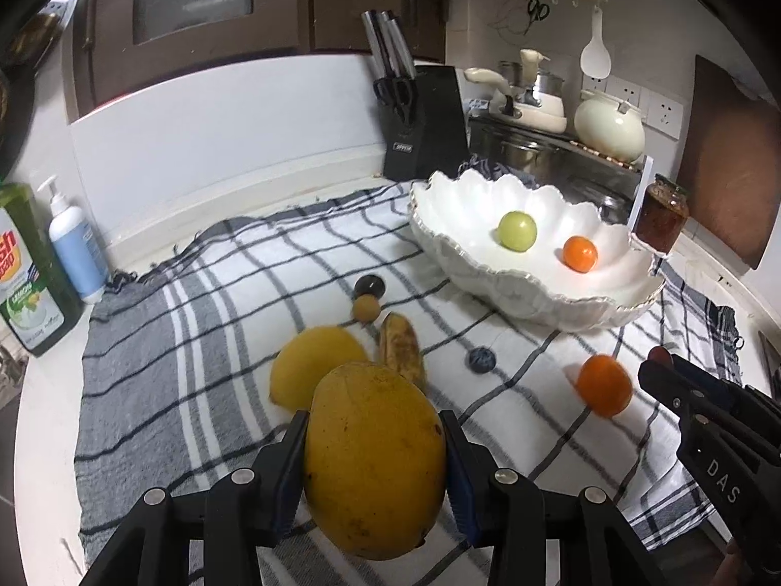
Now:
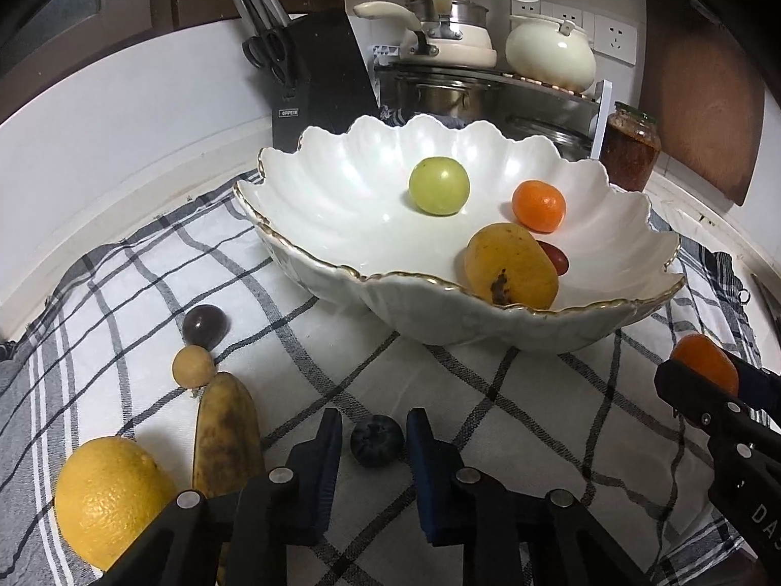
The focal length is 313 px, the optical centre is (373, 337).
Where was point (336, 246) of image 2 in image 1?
hidden
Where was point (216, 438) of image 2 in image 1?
[403, 340]
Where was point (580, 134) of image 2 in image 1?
[625, 197]
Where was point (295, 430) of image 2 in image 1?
[435, 351]
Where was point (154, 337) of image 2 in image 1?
[319, 290]
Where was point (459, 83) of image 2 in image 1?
[534, 144]
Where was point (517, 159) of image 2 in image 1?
[571, 219]
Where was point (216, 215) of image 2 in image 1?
[352, 217]
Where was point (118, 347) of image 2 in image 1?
[283, 291]
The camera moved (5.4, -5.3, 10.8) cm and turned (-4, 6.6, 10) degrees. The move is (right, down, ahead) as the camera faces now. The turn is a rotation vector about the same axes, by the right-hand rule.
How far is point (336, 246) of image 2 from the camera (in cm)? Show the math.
Match in image 1: hidden, so can't triangulate
Estimated depth ≈ 19.9 cm
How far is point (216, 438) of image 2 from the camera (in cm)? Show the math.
Match in image 1: (403, 340)
Lens distortion: too large to triangulate
Estimated depth ≈ 10.3 cm
